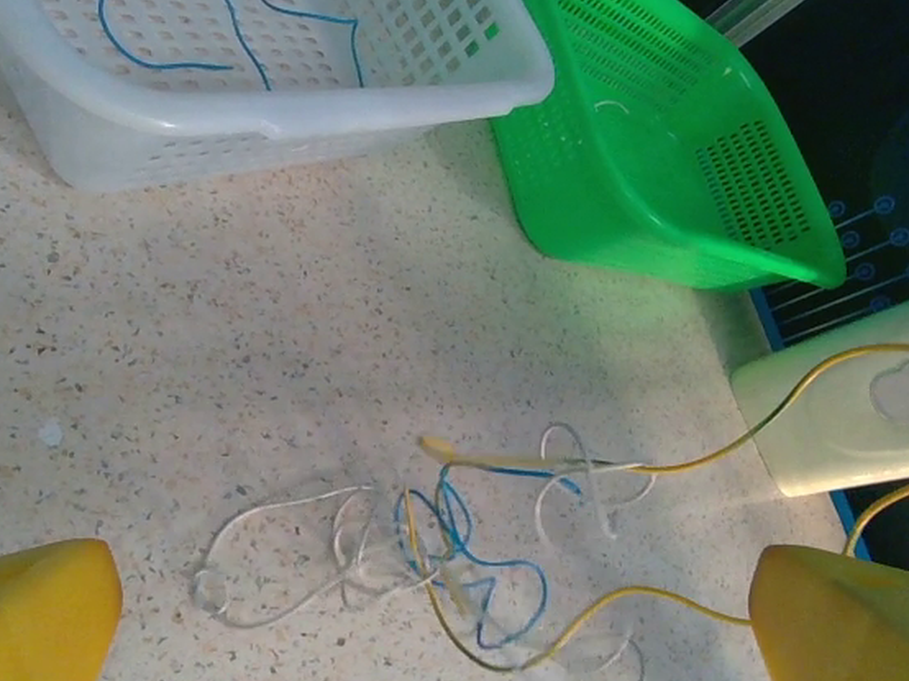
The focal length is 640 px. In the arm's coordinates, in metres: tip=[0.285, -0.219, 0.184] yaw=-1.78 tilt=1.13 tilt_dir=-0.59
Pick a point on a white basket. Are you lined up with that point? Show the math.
White basket: pixel (450, 45)
Going straight down, the gripper lands at: (111, 646)
Gap right in the image ≈ 0.086 m
Gap up in the image ≈ 0.307 m
Image right, in the arm's axes = (cos(yaw), sin(yaw)) = (cos(-1.78), sin(-1.78)) = (-0.208, -0.978)
Image up, in the arm's axes = (-sin(yaw), cos(yaw)) = (0.978, -0.208)
Move = gap right × image right + gap up × image up = 0.086 × (-0.208, -0.978) + 0.307 × (0.978, -0.208) = (0.282, -0.148) m
Goal = tip + move = (0.285, -0.219) + (0.282, -0.148) = (0.567, -0.367) m
Distance to move = √(0.282² + (-0.148)²) = 0.318 m
Lined up (within 0.02 m)? 0.318 ≥ 0.02, so no
